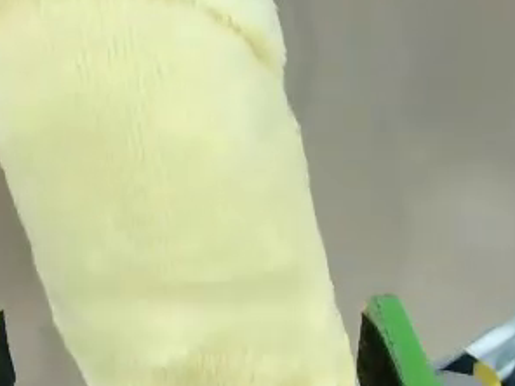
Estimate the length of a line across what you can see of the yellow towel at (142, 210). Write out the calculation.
Physical span: about 7.3 cm
Opposite edges: (31, 247), (305, 156)
Apparent span = sqrt((305 - 31)^2 + (247 - 156)^2) = 289 px
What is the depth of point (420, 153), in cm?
24.5
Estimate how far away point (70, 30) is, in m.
0.124
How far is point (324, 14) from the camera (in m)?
0.217
